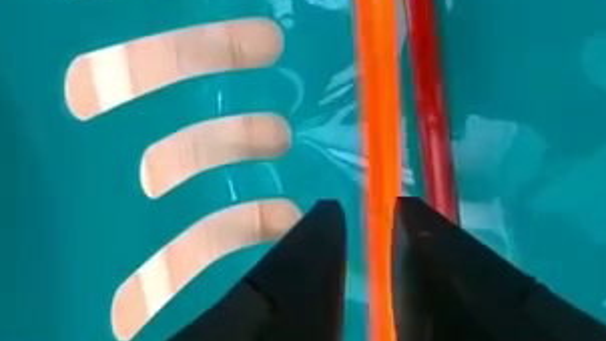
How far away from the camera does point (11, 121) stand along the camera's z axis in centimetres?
11.2

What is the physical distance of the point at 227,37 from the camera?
0.170 meters

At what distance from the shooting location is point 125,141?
14.5 cm

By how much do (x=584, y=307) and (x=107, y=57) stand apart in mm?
140

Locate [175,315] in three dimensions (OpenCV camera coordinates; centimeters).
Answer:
(-3.2, 3.6, 16.5)

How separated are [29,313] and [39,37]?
5.0 centimetres

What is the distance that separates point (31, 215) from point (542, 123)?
120 millimetres

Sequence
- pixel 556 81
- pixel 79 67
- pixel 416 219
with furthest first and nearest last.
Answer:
1. pixel 556 81
2. pixel 79 67
3. pixel 416 219

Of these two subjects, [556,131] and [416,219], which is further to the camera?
[556,131]

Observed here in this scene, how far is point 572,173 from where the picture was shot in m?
0.166

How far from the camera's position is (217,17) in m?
0.167

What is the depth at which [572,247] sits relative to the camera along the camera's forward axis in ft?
0.569

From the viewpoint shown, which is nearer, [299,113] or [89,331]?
[89,331]

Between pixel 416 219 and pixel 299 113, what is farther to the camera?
pixel 299 113

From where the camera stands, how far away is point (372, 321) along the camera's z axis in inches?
7.52

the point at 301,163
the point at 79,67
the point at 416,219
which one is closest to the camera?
the point at 416,219

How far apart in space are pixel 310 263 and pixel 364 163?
0.102 metres

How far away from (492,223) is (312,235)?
0.102 meters

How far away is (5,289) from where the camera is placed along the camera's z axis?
0.113 meters

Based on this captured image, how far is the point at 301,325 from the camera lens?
65mm

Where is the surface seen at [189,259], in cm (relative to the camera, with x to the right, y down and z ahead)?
(-2.9, 2.3, 17.2)

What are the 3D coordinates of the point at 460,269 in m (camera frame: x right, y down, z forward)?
(0.018, 0.011, 0.077)
